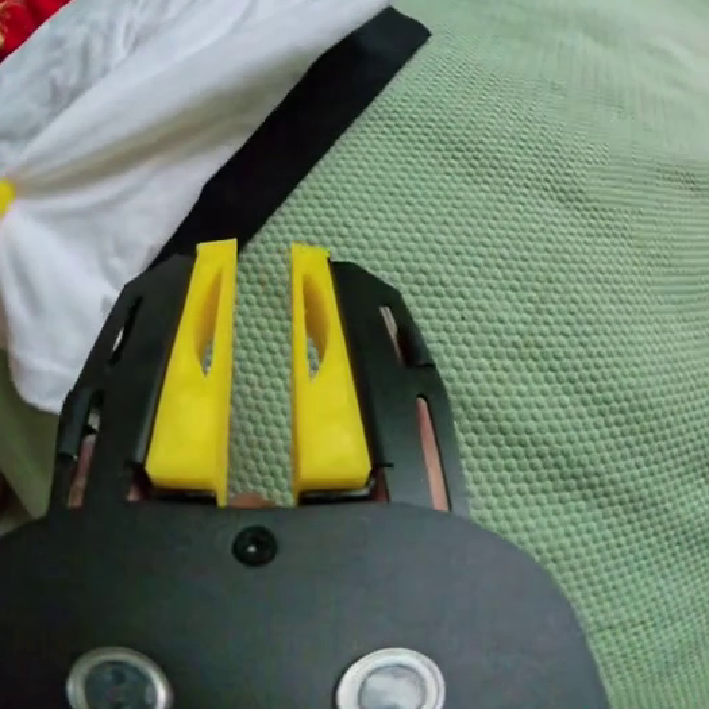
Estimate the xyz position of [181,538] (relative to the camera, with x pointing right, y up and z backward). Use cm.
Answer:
(-2.4, -2.9, -5.0)

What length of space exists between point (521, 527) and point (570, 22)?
23.08 inches

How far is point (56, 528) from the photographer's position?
0.148 ft

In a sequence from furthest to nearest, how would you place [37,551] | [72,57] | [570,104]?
1. [570,104]
2. [72,57]
3. [37,551]

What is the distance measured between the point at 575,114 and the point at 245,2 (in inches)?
14.24

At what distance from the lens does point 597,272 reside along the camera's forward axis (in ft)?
0.87

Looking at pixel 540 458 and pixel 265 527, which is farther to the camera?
pixel 540 458

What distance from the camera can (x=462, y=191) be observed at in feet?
0.92

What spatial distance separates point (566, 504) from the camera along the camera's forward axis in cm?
23.6

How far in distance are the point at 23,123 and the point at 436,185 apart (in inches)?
14.97

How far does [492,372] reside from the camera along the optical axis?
0.25 meters

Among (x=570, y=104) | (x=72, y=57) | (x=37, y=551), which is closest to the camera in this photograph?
(x=37, y=551)

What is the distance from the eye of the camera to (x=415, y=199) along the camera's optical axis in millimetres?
277

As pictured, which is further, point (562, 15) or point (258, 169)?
point (562, 15)

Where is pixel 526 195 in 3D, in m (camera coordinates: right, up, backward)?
(0.144, 0.118, -0.277)

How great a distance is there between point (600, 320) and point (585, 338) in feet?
0.07

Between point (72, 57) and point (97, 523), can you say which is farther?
point (72, 57)

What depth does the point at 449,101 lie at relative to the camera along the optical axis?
298 millimetres

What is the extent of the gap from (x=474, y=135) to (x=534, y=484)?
0.898 ft

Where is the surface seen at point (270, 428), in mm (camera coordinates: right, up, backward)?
(-52, -49, -242)

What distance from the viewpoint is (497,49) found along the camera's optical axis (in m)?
0.32

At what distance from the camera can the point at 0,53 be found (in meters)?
0.29

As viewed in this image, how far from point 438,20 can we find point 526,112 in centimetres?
18.3
